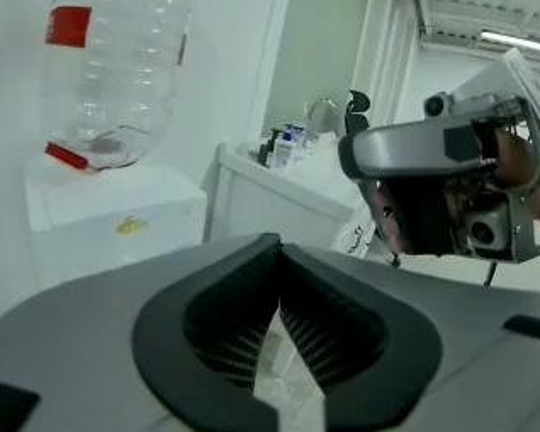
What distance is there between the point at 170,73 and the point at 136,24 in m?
0.109

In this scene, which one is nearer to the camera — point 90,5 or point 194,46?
point 90,5

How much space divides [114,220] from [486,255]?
437 millimetres

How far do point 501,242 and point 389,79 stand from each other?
3737mm

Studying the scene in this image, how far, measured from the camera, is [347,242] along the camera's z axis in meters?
0.975

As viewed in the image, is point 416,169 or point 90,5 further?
point 90,5

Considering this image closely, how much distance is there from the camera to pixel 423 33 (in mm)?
3745

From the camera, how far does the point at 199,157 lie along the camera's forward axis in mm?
851

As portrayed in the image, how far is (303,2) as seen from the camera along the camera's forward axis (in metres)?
1.038

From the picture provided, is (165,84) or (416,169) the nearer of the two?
(416,169)

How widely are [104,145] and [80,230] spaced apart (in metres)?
0.147

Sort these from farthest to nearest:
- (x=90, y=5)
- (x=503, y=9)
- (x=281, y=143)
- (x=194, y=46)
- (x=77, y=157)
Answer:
(x=503, y=9) → (x=281, y=143) → (x=194, y=46) → (x=77, y=157) → (x=90, y=5)

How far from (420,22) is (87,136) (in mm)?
5369

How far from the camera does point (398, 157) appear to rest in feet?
0.386

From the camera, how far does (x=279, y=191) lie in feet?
2.663

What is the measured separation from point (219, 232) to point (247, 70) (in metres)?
0.637

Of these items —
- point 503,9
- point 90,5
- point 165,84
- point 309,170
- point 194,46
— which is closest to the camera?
point 90,5

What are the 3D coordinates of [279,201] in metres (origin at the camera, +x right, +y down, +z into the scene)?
(0.029, -0.044, 0.827)

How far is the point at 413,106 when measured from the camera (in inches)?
175.28

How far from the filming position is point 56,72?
278 millimetres

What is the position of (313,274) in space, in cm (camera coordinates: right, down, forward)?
(1.6, 2.2, 10.0)

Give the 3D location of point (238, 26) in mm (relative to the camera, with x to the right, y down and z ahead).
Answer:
(-112, -617, 691)

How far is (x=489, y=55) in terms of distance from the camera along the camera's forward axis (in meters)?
3.309
